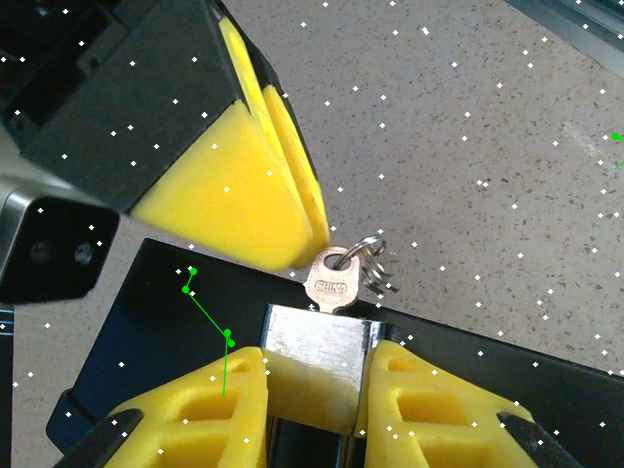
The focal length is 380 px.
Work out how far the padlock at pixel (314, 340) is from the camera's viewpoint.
roughly 9 cm

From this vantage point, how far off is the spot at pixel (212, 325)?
roughly 13 cm

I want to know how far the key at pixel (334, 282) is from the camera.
roughly 10 cm

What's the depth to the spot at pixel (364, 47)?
roughly 38 cm

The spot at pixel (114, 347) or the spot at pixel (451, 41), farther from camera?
the spot at pixel (451, 41)

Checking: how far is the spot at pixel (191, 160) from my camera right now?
roughly 8 cm

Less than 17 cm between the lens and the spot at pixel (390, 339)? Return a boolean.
true

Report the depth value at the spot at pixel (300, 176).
roughly 12 cm

